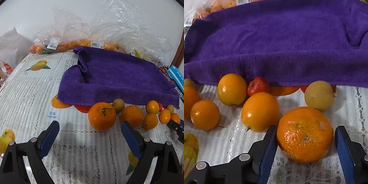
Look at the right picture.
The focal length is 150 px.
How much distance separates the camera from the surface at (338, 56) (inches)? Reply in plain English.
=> The estimated depth of the surface at (338, 56) from the camera is 4.9 inches.
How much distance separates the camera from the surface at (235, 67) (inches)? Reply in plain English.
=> The estimated depth of the surface at (235, 67) from the camera is 6.3 inches.
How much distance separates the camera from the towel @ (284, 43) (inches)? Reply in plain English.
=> The estimated depth of the towel @ (284, 43) from the camera is 8.2 inches.
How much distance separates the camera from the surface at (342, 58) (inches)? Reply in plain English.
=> The estimated depth of the surface at (342, 58) from the camera is 4.9 inches.
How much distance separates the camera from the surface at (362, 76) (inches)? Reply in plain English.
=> The estimated depth of the surface at (362, 76) from the camera is 5.1 inches.
